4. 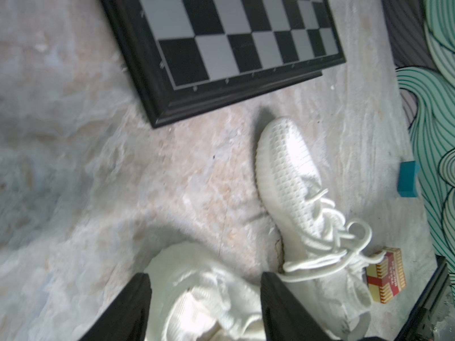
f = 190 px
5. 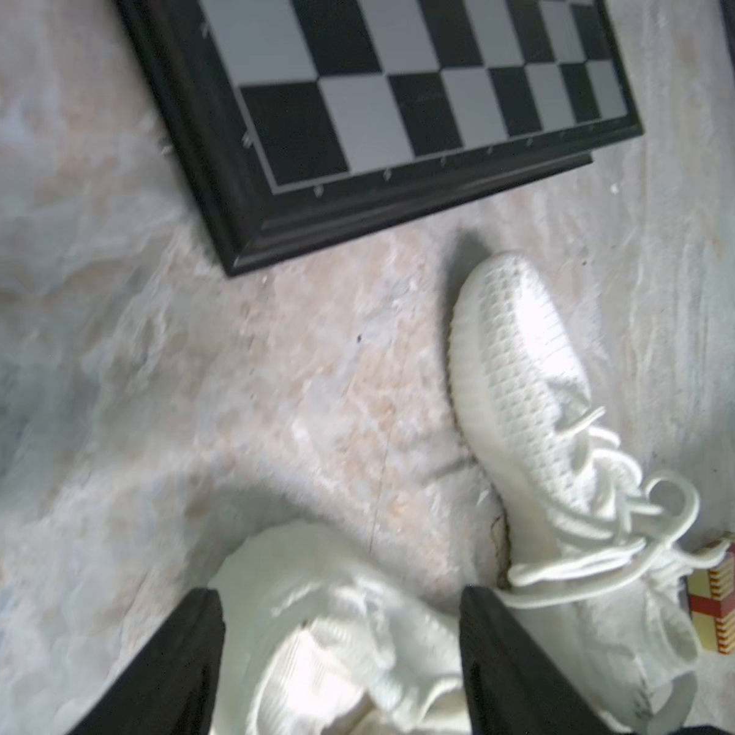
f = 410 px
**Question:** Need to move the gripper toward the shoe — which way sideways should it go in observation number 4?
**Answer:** Right

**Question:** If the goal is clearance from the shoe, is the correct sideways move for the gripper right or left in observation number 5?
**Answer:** Left

